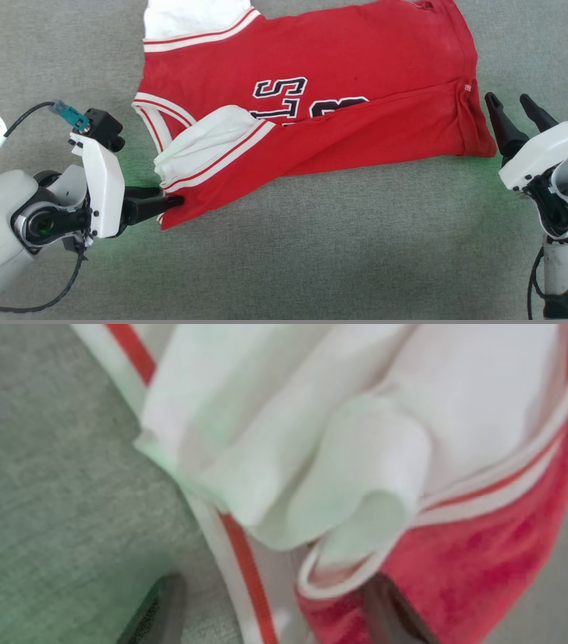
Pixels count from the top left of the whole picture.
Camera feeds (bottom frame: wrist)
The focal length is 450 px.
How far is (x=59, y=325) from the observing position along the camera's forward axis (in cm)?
8.1

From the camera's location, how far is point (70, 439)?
84 mm

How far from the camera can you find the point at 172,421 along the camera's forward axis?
3.44 inches

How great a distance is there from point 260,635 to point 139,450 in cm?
5.4

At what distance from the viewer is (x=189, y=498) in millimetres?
95

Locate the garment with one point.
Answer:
(278, 632)

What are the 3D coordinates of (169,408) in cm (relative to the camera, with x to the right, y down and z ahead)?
(-2.2, -1.5, 8.7)

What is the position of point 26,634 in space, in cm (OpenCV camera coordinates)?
(-5.0, 2.9, 8.5)

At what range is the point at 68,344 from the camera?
0.271ft

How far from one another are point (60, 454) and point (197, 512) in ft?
0.10

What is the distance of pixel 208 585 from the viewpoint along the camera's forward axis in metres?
0.10

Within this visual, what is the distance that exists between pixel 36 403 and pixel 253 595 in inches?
2.40

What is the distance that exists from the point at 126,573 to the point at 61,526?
0.053 ft

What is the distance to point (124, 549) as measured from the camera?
0.299ft

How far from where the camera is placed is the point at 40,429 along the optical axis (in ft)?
0.27
